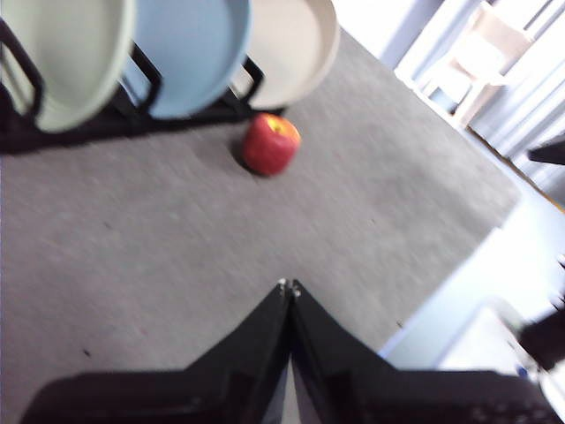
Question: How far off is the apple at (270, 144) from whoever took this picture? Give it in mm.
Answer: 473 millimeters

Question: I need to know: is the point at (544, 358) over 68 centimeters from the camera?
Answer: No

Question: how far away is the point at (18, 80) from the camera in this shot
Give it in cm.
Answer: 41.4 centimeters

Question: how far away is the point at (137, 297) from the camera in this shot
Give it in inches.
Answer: 13.4 inches

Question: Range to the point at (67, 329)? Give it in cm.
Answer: 30.3 centimeters

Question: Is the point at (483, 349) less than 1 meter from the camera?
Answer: Yes

